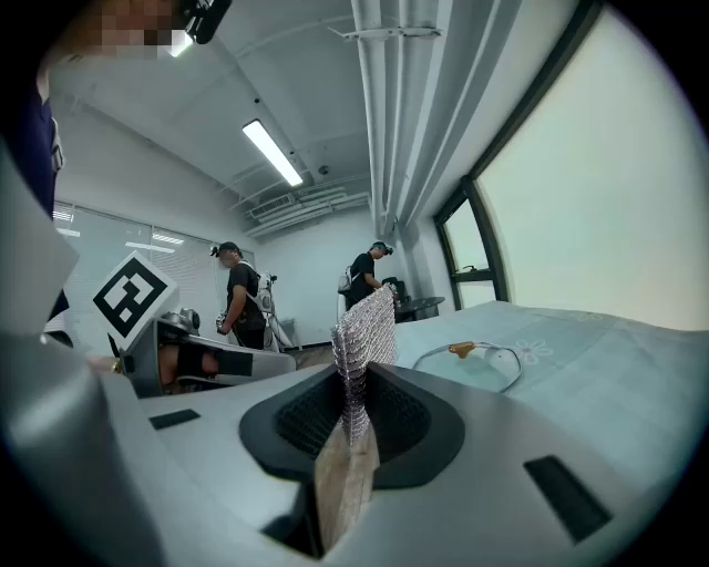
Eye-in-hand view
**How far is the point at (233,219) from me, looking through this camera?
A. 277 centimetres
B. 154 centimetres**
A.

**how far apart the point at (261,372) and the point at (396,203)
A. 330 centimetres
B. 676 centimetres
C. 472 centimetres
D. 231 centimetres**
D.

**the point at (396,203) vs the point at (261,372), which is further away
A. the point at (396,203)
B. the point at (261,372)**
A.

